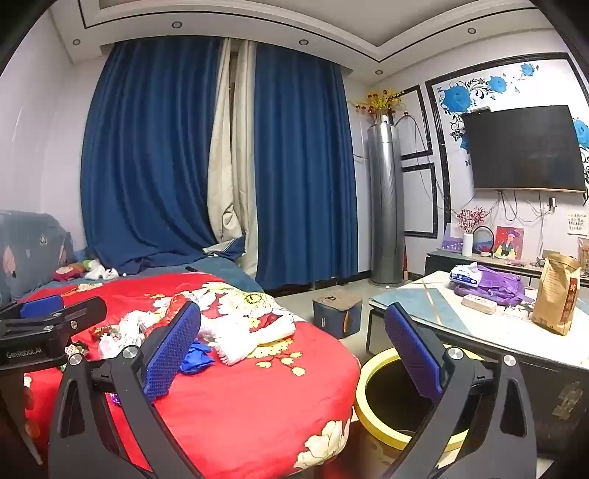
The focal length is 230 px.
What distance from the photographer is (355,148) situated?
2433mm

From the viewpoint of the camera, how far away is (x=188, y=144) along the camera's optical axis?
1.64m

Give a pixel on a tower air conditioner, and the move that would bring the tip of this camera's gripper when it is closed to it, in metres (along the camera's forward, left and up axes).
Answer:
[387,206], offset (2.129, -1.010, 0.413)

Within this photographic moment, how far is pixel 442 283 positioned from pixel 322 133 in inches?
73.51

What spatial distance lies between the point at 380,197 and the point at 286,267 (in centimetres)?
126.0

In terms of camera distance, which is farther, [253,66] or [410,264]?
[410,264]

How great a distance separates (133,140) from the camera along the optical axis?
1.40 m

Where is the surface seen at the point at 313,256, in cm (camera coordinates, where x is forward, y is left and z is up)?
(227.1, -20.5, -14.3)

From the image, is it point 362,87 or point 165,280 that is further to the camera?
point 362,87

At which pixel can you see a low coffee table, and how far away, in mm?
(416,306), 782 mm

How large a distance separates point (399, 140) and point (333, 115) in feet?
2.87

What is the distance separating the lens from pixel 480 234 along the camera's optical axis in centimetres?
156.4

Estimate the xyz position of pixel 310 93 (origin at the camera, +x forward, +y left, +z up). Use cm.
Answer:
(208.3, -19.0, 161.8)

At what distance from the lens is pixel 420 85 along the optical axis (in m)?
1.87

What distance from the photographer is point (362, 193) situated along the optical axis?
2.51 meters

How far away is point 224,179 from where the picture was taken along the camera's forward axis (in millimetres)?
1751

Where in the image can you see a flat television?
[523,147]

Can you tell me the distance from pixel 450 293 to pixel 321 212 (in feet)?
5.18

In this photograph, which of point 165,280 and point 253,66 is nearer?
point 165,280

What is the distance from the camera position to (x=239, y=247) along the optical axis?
69.47 inches
